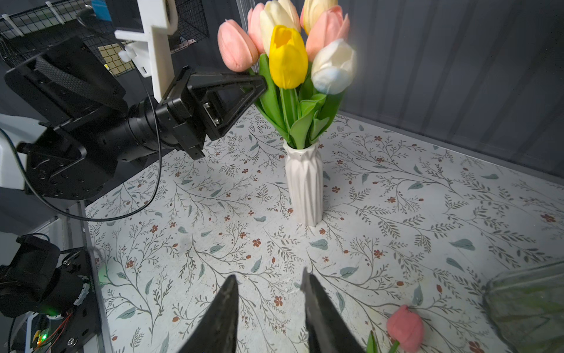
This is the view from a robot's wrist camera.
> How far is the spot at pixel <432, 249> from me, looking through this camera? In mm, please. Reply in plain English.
Looks like 323mm.
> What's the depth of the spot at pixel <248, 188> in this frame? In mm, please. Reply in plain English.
Around 491mm.
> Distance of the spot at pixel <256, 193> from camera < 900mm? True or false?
True.
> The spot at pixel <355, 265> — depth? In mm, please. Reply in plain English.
Roughly 331mm from the viewpoint.
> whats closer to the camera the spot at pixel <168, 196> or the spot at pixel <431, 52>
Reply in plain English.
It's the spot at pixel <431, 52>.
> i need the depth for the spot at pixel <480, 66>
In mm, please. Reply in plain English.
The spot at pixel <480, 66> sits about 358mm away.
